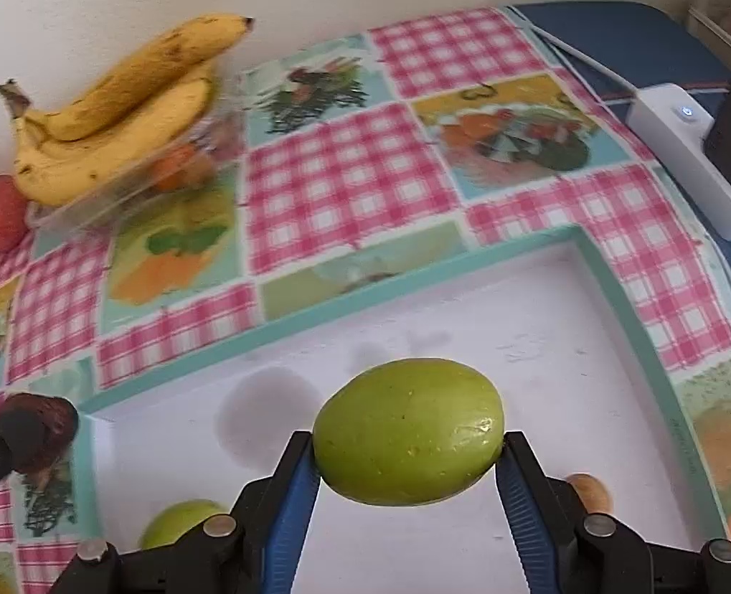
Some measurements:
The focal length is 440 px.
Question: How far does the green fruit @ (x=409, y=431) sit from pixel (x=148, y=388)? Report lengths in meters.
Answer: About 0.18m apart.

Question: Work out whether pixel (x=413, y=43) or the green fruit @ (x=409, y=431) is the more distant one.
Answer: Pixel (x=413, y=43) is further.

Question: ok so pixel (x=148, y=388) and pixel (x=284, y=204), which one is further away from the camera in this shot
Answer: Pixel (x=284, y=204), I'd say.

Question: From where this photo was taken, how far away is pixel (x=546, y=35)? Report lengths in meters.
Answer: About 0.31m from the camera.

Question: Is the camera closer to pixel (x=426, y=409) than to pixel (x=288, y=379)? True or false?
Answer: True

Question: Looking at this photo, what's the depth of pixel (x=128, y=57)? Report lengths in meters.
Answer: 0.25m, roughly.

